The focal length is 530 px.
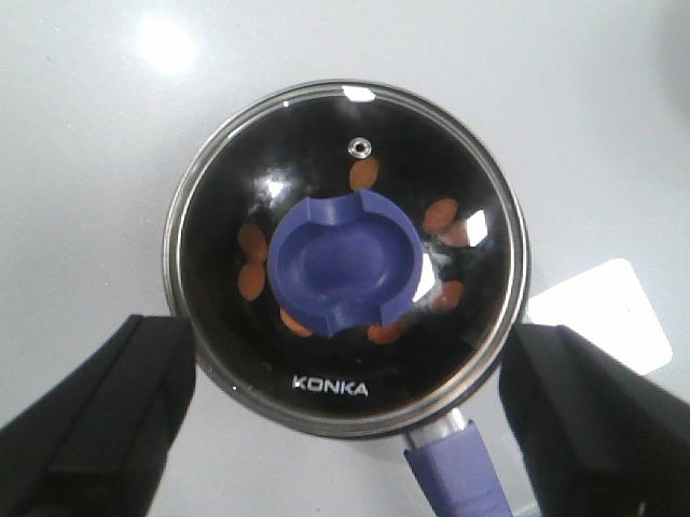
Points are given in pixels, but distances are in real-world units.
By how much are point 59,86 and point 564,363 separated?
366 mm

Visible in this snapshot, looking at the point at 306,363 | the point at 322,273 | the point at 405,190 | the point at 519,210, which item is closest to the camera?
the point at 322,273

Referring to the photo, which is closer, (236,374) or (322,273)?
(322,273)

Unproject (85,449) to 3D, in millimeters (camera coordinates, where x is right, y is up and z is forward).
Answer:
(-34, -28, 69)

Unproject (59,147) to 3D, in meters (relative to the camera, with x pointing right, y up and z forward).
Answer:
(-0.189, 0.058, 0.352)

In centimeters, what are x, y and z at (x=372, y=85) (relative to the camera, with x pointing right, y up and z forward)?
(1.3, 7.2, 25.7)

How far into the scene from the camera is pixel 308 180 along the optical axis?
338mm

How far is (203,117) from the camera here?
0.351 m

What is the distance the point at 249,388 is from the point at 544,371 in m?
0.190

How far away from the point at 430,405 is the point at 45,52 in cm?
33.0

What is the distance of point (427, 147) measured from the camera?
25.4 cm

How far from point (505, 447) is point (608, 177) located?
18.5 cm

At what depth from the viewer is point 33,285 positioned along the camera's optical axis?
35.0 centimetres

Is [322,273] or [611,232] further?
[611,232]

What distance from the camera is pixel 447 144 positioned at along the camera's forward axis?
249 mm

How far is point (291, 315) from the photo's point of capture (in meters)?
0.204

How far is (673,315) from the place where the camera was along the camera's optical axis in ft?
1.110

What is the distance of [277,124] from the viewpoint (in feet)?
0.845

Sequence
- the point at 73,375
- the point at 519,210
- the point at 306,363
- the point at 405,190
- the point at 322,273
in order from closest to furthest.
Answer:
the point at 73,375, the point at 322,273, the point at 519,210, the point at 306,363, the point at 405,190

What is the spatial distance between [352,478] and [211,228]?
7.32 inches

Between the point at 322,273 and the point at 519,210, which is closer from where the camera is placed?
the point at 322,273

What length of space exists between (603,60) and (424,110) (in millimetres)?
168

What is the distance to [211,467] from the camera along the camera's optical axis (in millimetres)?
344
